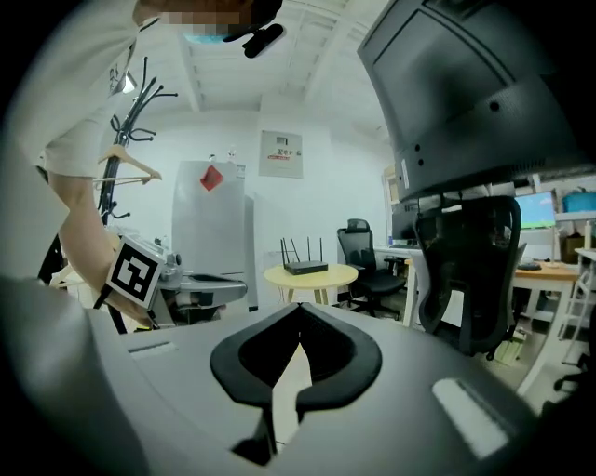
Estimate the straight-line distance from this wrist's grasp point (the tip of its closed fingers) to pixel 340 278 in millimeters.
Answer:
653

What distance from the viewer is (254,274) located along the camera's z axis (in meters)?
1.40

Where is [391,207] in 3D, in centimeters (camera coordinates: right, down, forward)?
(141.2, -45.1, 196.8)

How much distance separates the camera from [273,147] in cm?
136.5

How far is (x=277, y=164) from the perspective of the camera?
1376 millimetres

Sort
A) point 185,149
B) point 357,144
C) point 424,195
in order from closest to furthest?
point 424,195, point 185,149, point 357,144

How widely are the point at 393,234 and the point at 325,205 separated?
1061mm

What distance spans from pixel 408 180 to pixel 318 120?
192.1 cm

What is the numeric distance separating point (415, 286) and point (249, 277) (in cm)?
147.1

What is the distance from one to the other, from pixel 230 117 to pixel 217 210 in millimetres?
1499

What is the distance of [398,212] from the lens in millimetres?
1981

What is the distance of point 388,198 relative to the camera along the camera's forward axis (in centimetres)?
197.6

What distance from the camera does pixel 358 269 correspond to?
1135mm

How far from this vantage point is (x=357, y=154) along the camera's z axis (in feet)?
6.28

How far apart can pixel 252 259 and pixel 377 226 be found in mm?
1782

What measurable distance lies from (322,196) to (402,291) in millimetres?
1920

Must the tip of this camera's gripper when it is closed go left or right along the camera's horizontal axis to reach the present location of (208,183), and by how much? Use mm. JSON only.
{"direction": "left", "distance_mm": 656}

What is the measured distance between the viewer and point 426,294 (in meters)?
0.60

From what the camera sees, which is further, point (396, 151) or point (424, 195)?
point (396, 151)

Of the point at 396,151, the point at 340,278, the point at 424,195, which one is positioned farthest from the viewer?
the point at 340,278

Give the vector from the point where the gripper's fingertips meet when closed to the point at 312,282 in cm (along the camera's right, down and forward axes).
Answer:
(6.1, 17.2, 56.4)

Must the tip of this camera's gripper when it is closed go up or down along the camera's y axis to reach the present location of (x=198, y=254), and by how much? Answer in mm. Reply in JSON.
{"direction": "down", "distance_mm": 69}

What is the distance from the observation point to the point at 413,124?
0.624ft

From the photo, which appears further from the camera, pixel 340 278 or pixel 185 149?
pixel 185 149

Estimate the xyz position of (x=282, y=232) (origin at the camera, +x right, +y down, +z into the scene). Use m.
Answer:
(-0.187, -0.036, 1.384)

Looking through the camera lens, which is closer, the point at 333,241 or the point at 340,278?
the point at 340,278

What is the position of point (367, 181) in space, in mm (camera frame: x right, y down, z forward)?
(992, -828, 1933)
